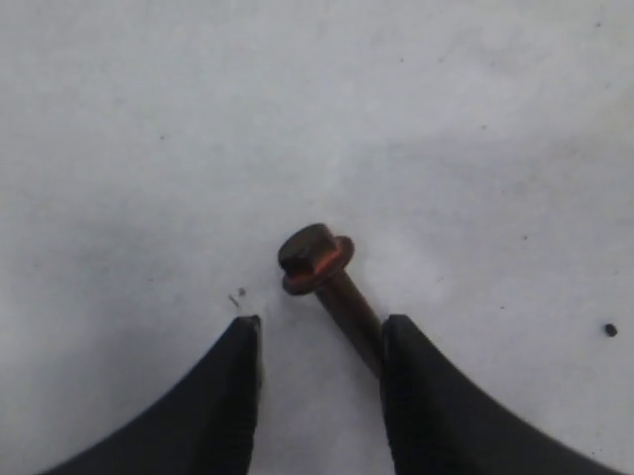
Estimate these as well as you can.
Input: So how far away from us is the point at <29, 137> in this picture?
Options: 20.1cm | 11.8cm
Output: 11.8cm
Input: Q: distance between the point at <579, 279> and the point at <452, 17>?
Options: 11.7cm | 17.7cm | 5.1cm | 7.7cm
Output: 7.7cm
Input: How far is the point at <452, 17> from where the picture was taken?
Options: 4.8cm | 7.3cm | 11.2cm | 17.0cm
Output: 11.2cm
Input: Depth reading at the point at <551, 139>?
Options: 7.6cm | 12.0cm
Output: 12.0cm
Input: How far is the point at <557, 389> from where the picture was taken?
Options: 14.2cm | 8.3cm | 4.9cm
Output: 14.2cm
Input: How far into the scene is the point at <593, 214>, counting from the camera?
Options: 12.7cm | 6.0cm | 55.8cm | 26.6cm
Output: 12.7cm
